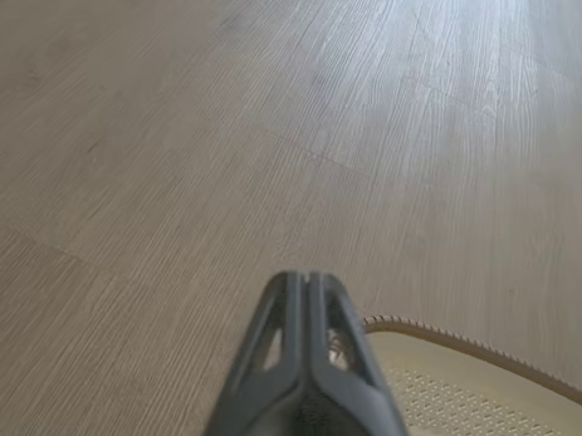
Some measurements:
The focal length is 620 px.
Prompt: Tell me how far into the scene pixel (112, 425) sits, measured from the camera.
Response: 20.5 inches.

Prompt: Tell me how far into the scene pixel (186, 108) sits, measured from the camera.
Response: 32.6 inches.

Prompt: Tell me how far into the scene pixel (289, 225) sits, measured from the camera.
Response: 29.1 inches.

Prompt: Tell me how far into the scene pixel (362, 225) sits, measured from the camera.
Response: 30.7 inches.

